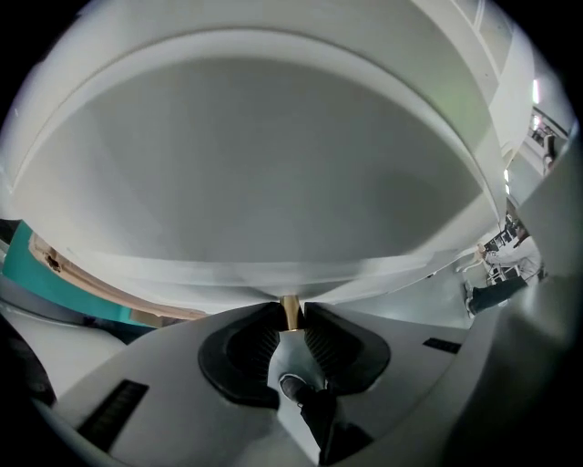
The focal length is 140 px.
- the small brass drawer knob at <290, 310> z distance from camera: 0.10 metres
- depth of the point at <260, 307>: 0.09 metres
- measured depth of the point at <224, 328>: 0.06 metres
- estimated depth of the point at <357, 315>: 0.08 metres
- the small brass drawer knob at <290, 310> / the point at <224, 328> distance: 0.05 metres
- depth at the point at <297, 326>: 0.10 metres
